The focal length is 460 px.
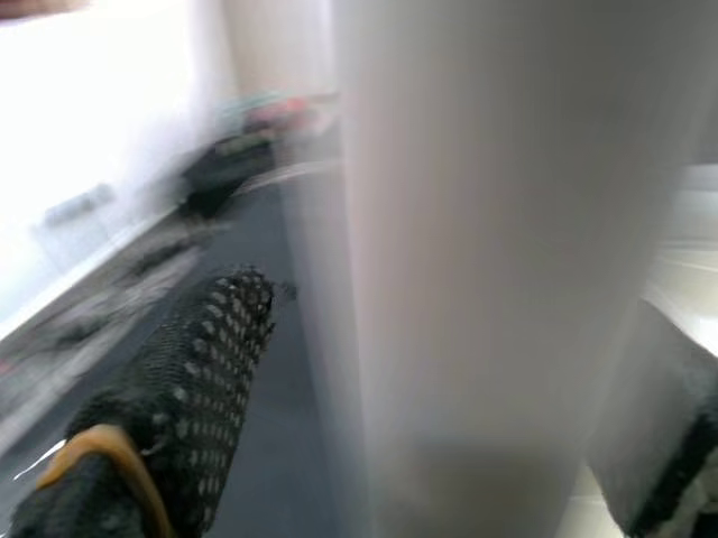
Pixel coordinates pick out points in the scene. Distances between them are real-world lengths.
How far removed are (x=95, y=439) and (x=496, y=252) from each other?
0.058 meters

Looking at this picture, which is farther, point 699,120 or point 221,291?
point 221,291

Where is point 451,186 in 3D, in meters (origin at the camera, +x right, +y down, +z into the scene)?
(0.011, -0.009, 0.054)

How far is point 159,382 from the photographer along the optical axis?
60mm

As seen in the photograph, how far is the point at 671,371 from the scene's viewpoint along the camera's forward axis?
0.063 m

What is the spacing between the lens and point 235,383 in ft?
0.233

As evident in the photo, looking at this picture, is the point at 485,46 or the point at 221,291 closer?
the point at 485,46

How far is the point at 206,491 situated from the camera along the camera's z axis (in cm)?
6.4

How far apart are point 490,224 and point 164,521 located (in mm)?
59

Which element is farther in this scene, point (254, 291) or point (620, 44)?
point (254, 291)

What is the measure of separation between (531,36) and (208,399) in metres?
0.060

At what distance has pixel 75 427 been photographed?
2.42 inches

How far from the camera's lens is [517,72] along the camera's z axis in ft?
0.154

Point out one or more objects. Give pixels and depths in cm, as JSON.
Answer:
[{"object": "leg", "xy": [481, 270], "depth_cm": 6.0}]

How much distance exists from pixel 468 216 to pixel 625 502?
5.0cm

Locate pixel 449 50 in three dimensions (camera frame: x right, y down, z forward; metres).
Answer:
(0.009, -0.022, 0.047)

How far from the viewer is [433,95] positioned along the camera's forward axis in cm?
5.0

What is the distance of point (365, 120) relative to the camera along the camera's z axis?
0.055 m
